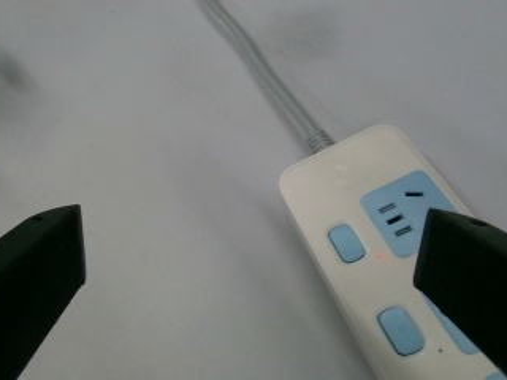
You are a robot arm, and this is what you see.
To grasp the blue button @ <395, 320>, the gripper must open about 0.5 in.
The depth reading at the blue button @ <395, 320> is 5.6 in.
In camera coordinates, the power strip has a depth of 6.6 in.
